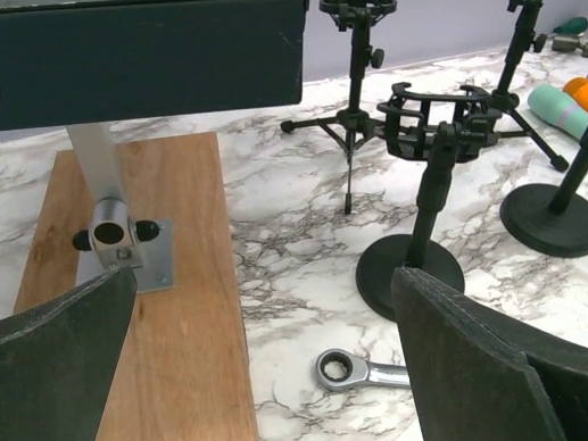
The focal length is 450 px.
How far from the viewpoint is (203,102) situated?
17.4 cm

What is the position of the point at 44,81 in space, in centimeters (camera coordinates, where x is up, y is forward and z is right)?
(5.0, 15.6, -8.9)

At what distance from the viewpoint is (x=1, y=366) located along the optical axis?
0.252 ft

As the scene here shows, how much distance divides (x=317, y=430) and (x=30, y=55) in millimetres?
332

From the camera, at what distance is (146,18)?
0.15 metres

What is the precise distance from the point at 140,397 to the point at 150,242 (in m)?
0.17

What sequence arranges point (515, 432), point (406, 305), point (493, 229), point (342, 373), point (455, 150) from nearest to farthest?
1. point (515, 432)
2. point (406, 305)
3. point (455, 150)
4. point (342, 373)
5. point (493, 229)

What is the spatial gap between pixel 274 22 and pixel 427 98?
9.39 inches

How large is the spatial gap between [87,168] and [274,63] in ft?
1.01

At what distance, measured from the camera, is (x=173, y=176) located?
22.53 inches

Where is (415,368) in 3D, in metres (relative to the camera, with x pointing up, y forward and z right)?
(-0.042, 0.126, 0.034)

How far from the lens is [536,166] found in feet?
1.97

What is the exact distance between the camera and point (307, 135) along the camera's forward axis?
0.66m

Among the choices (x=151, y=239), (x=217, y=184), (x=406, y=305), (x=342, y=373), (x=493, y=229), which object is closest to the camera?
(x=406, y=305)

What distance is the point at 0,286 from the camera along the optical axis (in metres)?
0.46

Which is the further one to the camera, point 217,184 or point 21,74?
point 217,184

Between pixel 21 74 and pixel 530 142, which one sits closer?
pixel 21 74

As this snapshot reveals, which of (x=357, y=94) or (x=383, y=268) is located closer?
(x=383, y=268)

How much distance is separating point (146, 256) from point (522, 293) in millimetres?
391

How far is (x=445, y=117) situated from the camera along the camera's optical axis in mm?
370

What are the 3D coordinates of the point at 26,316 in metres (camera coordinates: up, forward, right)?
(-0.022, 0.097, -0.060)

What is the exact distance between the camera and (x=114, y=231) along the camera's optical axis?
423 mm

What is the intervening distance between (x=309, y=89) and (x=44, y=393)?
712 millimetres
